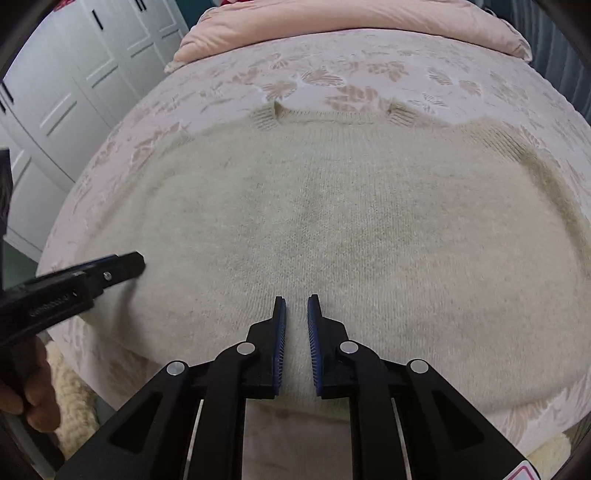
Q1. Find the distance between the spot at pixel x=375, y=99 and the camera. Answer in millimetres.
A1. 243 millimetres

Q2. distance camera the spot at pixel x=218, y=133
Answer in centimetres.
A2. 24.1 centimetres

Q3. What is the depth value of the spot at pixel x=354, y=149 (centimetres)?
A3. 17.9 centimetres

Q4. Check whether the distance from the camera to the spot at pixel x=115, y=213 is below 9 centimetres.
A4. no

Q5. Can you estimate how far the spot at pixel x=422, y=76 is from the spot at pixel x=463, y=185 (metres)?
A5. 0.297 metres

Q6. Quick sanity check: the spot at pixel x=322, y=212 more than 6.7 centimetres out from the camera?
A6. yes

